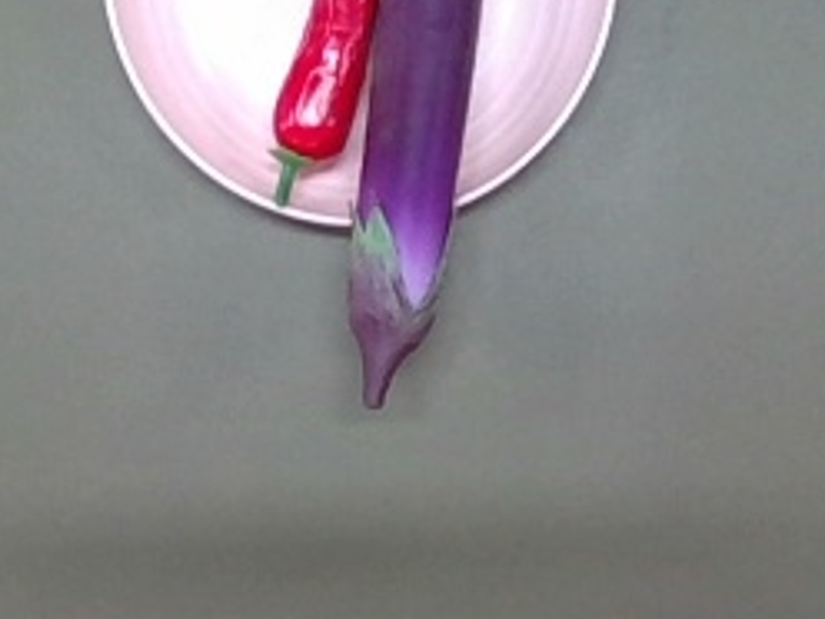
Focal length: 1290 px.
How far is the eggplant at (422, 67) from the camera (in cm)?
47.6
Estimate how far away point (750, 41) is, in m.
0.517
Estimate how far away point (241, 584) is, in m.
0.549
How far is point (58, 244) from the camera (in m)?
0.528
